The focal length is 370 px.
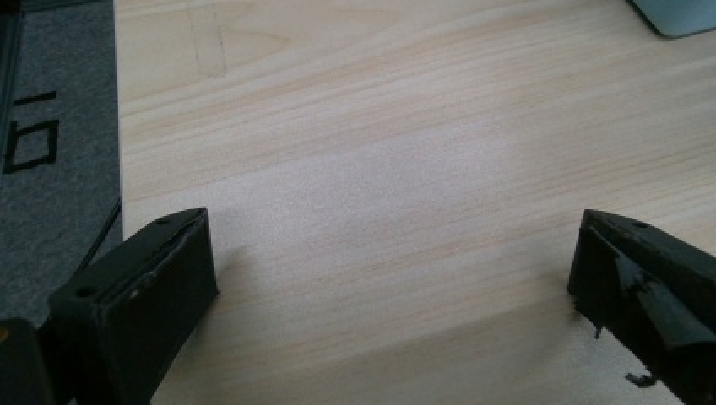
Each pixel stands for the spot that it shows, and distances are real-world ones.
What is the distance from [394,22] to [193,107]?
0.08 m

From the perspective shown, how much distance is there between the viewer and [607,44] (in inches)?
5.04

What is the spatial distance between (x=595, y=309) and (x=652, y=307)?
16 mm

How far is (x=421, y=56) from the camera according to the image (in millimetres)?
127

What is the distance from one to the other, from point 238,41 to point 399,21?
5.8 centimetres

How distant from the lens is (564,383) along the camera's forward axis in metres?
0.09

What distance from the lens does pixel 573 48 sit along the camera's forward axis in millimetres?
128

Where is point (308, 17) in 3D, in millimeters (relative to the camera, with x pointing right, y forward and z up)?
(-18, 134, 68)

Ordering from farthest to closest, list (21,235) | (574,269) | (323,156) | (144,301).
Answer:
(21,235) > (323,156) > (574,269) > (144,301)

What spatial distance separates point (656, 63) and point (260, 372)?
0.16 meters

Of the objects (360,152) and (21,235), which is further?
(21,235)

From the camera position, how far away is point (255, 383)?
89 millimetres

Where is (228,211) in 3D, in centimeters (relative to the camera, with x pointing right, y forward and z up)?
(-3.7, 10.6, -0.3)

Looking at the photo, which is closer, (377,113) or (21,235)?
(377,113)

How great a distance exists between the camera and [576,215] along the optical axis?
4.11 inches

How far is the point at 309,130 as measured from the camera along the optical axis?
0.379 feet

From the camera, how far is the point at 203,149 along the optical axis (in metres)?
0.11
